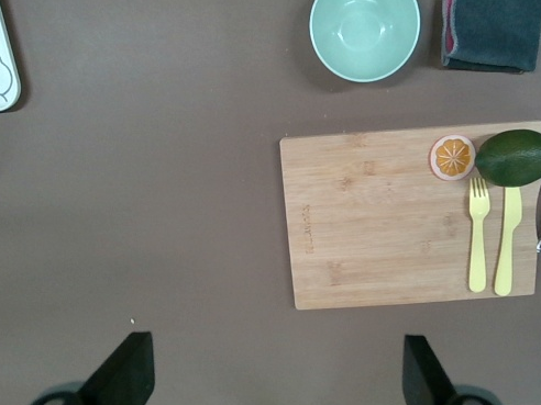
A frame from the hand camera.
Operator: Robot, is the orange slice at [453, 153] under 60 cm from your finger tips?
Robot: yes
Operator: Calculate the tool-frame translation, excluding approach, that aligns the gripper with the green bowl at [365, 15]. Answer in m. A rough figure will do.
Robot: It's 0.08 m right and 0.22 m up.
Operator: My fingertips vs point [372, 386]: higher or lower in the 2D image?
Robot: The fingertips are higher in the 2D image.
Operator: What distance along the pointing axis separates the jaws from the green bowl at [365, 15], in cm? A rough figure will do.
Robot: Roughly 36 cm ahead of the tips.
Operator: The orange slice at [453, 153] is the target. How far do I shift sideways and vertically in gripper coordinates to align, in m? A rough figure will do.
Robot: Move 0.19 m right and 0.06 m up.
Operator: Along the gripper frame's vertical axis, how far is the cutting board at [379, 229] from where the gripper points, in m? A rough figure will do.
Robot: Move the gripper 0.04 m down.
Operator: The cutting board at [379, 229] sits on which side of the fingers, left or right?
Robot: Right, I think.
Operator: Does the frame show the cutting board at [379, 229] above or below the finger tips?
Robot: In the frame, the cutting board at [379, 229] is above the finger tips.
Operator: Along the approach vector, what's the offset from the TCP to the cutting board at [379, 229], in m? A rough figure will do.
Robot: 0.39 m from the fingertips.
